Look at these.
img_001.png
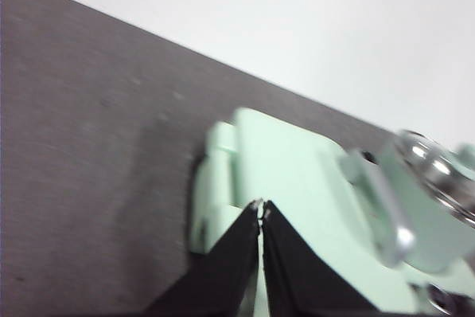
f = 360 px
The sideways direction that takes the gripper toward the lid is right.
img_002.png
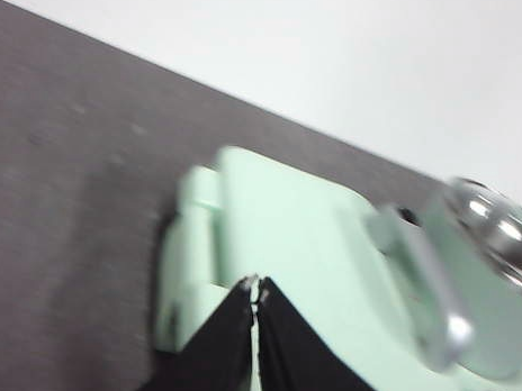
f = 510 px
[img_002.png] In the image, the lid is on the right.
